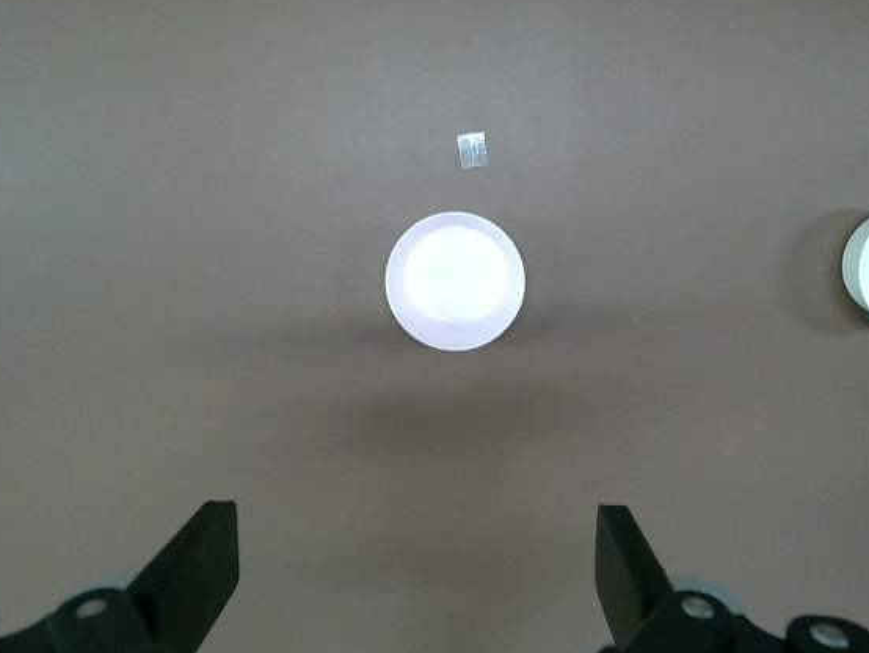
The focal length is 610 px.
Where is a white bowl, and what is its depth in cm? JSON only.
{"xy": [455, 280], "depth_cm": 56.4}
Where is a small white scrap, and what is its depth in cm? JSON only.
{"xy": [472, 146], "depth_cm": 54.9}
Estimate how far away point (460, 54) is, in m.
0.54
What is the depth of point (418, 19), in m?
0.53
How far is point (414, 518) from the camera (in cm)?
60.3
